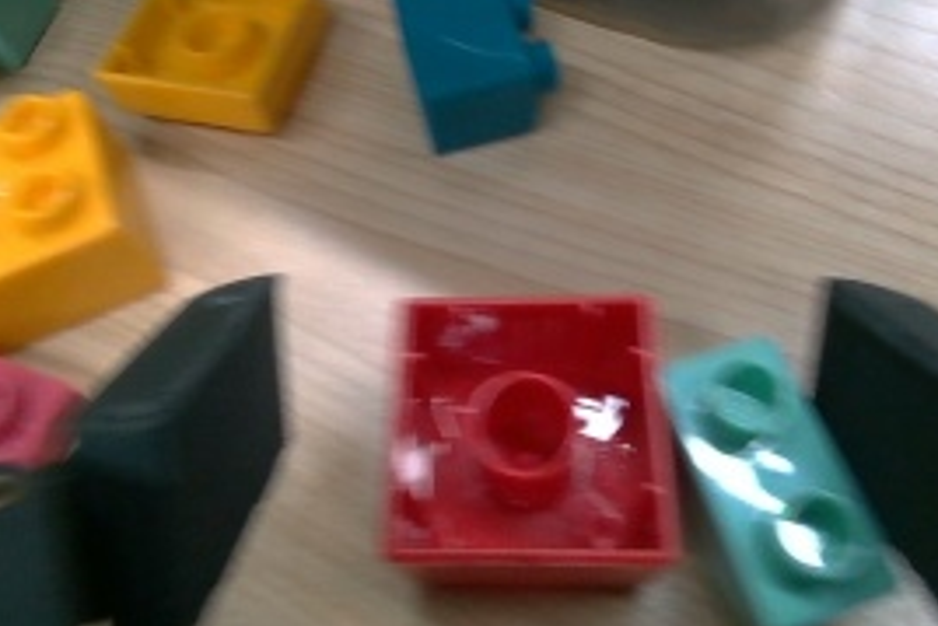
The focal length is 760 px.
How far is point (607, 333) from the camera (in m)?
0.097
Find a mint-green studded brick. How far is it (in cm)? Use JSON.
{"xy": [799, 561], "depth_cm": 7.9}
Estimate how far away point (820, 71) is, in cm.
13.8
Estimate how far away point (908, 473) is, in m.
0.068
